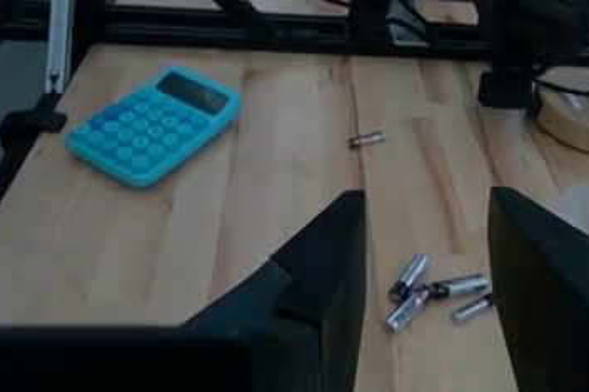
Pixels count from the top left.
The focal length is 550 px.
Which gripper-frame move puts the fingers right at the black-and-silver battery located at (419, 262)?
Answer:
1.4 inches right, 8.9 inches down, 11.8 inches forward
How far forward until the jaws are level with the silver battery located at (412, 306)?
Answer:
10.2 inches
